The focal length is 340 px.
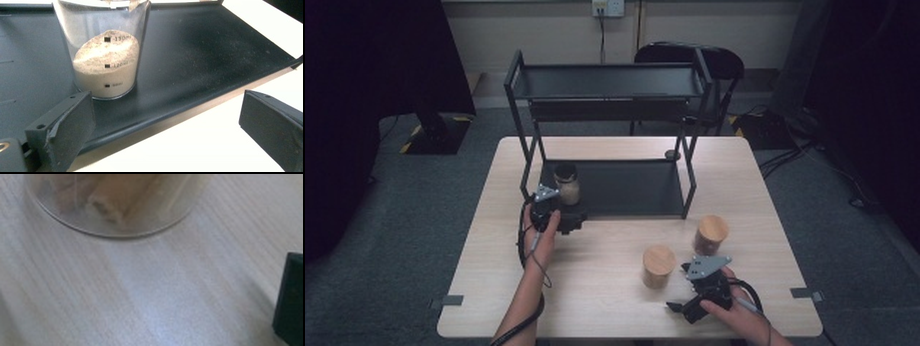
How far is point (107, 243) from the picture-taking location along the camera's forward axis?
107 millimetres

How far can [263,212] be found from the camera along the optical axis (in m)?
0.123

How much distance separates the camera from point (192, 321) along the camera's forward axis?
0.336 feet

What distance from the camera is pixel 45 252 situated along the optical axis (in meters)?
0.102

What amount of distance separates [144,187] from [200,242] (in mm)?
32

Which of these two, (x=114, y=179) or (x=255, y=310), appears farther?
(x=255, y=310)

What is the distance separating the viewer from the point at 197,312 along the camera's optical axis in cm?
10.4

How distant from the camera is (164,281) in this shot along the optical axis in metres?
0.106

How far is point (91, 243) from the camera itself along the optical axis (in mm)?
106

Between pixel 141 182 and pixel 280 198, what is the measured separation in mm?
60

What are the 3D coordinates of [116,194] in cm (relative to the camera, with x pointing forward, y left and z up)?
(9.1, 1.0, 1.8)

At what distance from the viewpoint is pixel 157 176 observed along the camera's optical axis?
0.291 feet

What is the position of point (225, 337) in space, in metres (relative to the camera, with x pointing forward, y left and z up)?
(0.102, -0.020, -0.021)

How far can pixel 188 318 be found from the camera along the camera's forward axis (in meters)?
0.102

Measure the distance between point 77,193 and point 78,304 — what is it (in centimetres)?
3.2

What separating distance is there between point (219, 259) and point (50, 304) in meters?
0.054

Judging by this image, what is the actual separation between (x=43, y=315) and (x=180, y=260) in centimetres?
4.5

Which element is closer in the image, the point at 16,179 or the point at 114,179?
the point at 114,179

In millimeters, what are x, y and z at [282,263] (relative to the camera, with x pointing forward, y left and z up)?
(116, -39, -1)
